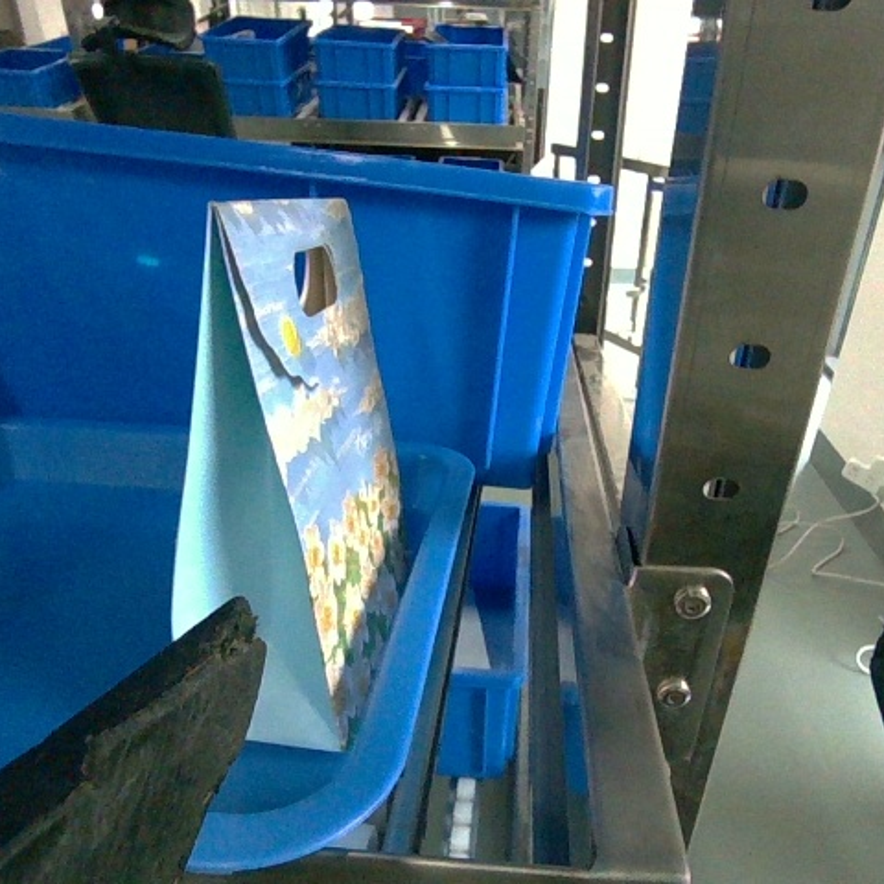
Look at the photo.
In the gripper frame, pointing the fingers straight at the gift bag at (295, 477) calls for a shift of 2.6 inches to the left and 1.3 inches down.
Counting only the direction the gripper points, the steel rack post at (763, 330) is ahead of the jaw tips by 5.7 inches.
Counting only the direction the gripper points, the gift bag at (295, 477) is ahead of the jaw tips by 3.6 inches.
